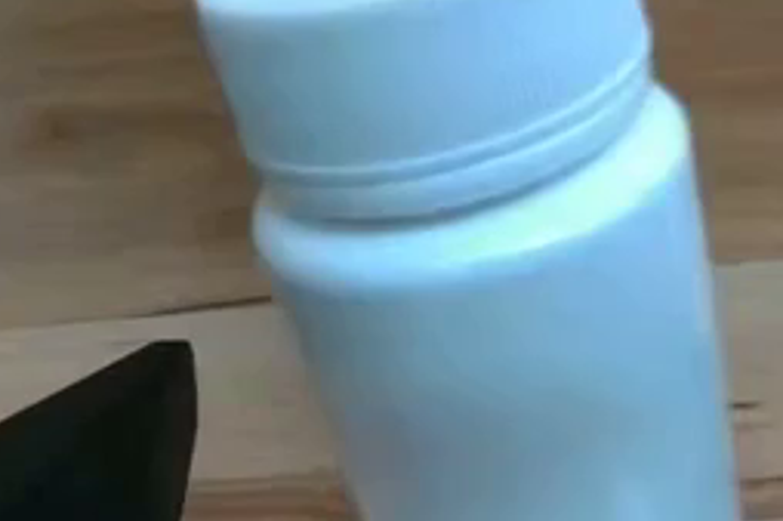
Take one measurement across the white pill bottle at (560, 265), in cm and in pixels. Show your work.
Real span ≈ 3.6 cm
Edges: (297, 339), (704, 225)
Span in the image = √((704 - 297)² + (339 - 225)²) = 423 px
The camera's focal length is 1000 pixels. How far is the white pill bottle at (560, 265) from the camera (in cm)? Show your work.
Depth = focal length · real span / span in the image = 1000 · 3.6 / 423 = 8.5 cm
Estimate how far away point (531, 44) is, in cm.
7.3
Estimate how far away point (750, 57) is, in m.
0.11
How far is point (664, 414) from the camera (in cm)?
8.7
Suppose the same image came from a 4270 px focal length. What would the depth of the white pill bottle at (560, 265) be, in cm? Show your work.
Depth = focal length · real span / span in the image = 4270 · 3.6 / 423 = 36.3 cm
